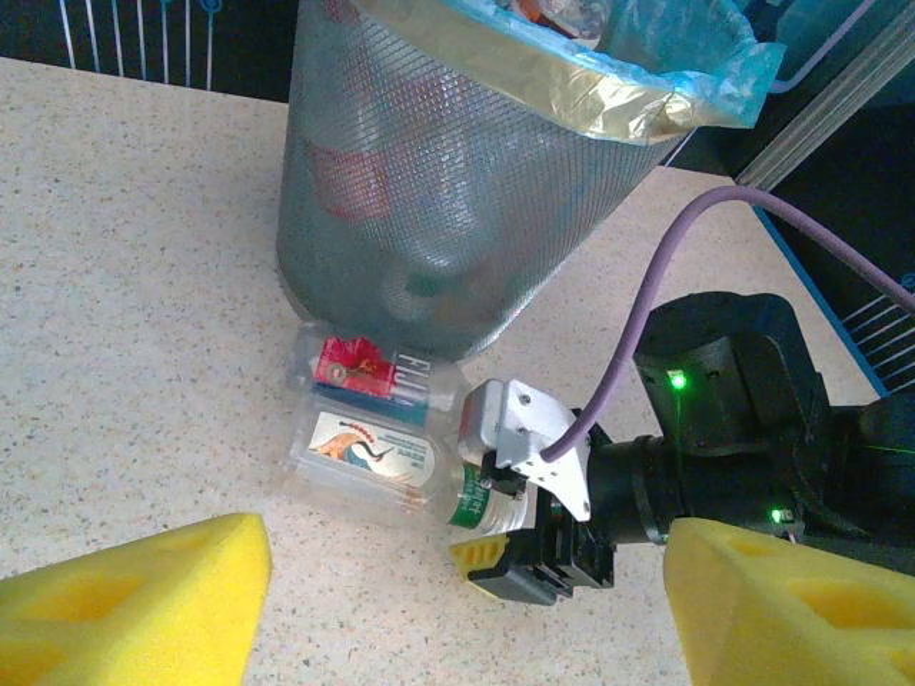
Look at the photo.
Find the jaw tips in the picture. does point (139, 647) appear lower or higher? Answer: Lower
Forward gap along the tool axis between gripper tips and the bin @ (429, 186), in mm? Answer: 222 mm
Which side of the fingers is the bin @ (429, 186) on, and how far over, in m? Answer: Left 0.020 m
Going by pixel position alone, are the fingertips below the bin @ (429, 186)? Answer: Yes
